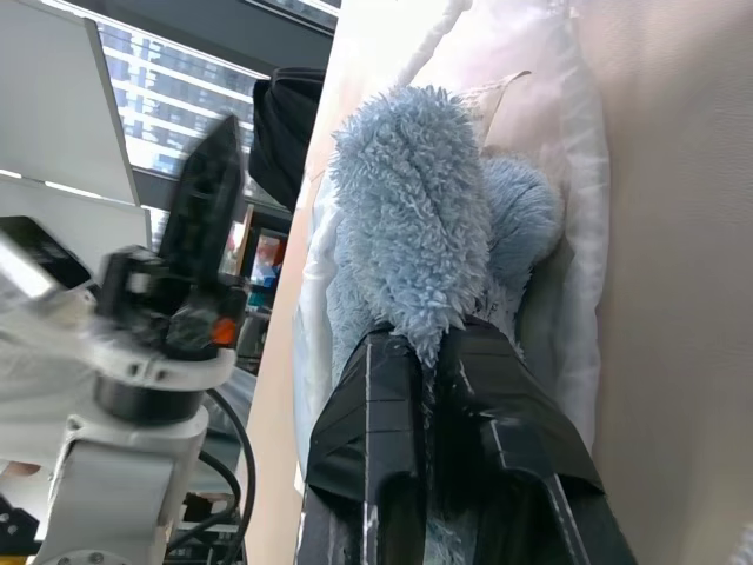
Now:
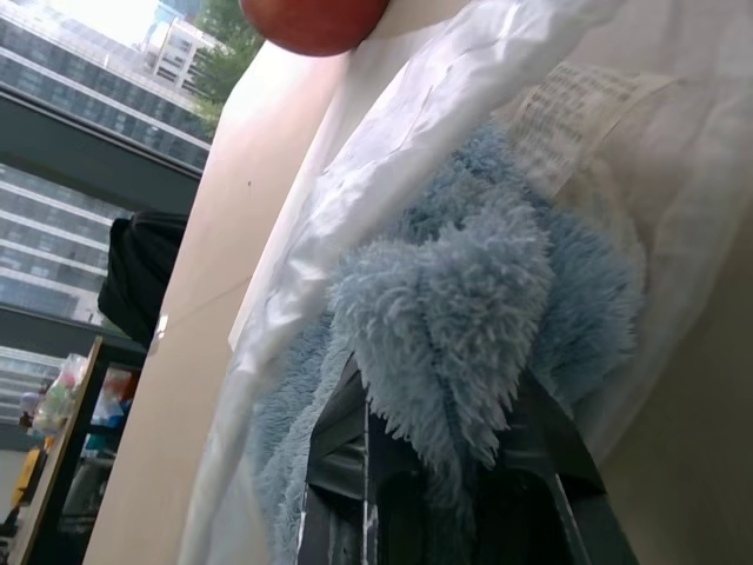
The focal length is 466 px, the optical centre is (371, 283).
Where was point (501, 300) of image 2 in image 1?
moved
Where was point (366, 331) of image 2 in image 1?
moved
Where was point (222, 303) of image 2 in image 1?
hidden
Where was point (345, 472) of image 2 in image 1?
on the gripper
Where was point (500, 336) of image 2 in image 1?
moved
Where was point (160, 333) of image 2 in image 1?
[305, 188]
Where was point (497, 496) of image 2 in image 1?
on the gripper
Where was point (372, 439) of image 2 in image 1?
on the gripper
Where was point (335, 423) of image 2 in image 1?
on the gripper
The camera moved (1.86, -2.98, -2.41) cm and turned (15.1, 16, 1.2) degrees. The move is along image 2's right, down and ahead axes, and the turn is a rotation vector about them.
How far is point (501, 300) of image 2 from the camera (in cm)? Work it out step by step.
Match in image 1: it moved, so can't triangulate
Estimated depth ~ 6.2 cm
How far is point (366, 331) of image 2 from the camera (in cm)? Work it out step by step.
Match in image 1: it moved, so can't triangulate
Estimated depth ~ 6.2 cm
